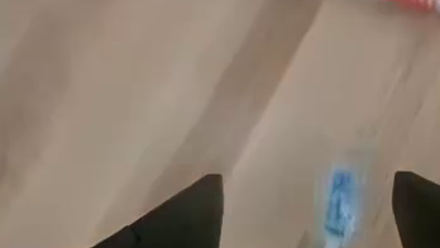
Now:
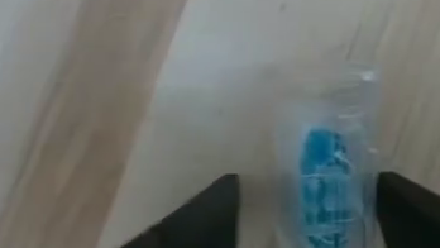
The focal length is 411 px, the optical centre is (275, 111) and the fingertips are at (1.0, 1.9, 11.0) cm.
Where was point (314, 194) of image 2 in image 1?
[334, 204]
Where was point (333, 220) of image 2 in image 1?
[342, 219]
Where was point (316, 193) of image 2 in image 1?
[335, 204]
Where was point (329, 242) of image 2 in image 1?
[338, 230]
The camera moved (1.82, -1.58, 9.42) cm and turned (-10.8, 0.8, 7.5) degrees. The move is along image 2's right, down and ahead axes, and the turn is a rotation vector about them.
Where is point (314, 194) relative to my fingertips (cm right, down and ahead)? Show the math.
In image 1: (334, 204)
Lens distortion: small
Without the rotation = (334, 204) rotated by (10.8, -0.8, -7.5) degrees = (333, 117)
Disparity in y = 117 - 194 = -77 px
Pixels from centre = 117 - 111 = 6 px
Depth = (focal length * move down - pixels from centre * move ahead) / disparity = (411 * (-1.58) - 6 * 9.42) / (-77) = (-649.38 - 56.52) / (-77) = -705.9 / (-77) = 9.2 cm
Right of the camera = (x - centre x) * depth / focal length = (314 - 275) * 9.2 / 411 = 0.9 cm
Down from the camera = (y - centre y) * depth / focal length = (194 - 111) * 9.2 / 411 = 1.9 cm
Offset = (right, down, depth) - fingertips = (0.9, 1.9, 9.2) - (1.0, 1.9, 11.0) = (-0.1, 0.0, -1.8) cm
Between the fingers? yes
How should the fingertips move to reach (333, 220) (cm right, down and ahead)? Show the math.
In image 1: (342, 219)
Lens distortion: small
Without the rotation = (342, 219) rotated by (10.8, -0.8, -7.5) degrees = (342, 130)
Disparity in y = 130 - 220 = -90 px
Pixels from centre = 130 - 111 = 19 px
Depth = (focal length * move down - pixels from centre * move ahead) / disparity = (411 * (-1.58) - 19 * 9.42) / (-90) = (-649.38 - 178.98) / (-90) = -828.36 / (-90) = 9.2 cm
Right of the camera = (x - centre x) * depth / focal length = (333 - 275) * 9.2 / 411 = 1.3 cm
Down from the camera = (y - centre y) * depth / focal length = (220 - 111) * 9.2 / 411 = 2.4 cm
Offset = (right, down, depth) - fingertips = (1.3, 2.4, 9.2) - (1.0, 1.9, 11.0) = (0.3, 0.5, -1.8) cm
Between the fingers? yes
